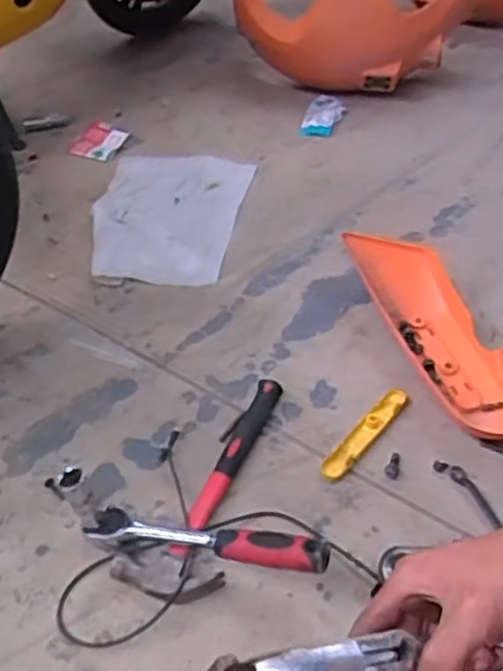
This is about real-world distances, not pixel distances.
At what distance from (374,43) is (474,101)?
0.219m

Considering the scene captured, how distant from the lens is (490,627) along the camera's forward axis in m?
0.388

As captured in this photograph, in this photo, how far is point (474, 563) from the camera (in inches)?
16.53

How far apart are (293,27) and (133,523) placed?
3.323 feet

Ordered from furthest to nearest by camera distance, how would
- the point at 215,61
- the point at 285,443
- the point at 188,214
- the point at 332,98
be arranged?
the point at 215,61
the point at 332,98
the point at 188,214
the point at 285,443

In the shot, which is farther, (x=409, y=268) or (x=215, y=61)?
(x=215, y=61)

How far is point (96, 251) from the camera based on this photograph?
106.6 centimetres

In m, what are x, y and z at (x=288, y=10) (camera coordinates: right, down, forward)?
(0.096, -0.835, 1.906)

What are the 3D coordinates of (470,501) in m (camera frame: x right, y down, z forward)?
(0.218, 0.166, 0.756)

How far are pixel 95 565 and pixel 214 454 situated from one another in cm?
17.0

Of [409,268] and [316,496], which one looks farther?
[409,268]

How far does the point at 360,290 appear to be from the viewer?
0.990 metres

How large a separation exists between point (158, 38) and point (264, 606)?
1.366 meters

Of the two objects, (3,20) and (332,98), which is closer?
(3,20)

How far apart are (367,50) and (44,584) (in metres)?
1.097

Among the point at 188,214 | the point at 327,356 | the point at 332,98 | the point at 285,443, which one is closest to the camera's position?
the point at 285,443

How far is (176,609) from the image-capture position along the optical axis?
678 millimetres

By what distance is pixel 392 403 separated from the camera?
84.6cm

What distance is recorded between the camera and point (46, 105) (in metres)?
1.540

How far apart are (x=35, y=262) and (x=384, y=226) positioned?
1.705 feet

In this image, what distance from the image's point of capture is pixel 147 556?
709 mm

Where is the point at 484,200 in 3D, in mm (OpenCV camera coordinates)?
(360, -208, 1160)

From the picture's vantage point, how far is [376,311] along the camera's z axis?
94.6cm
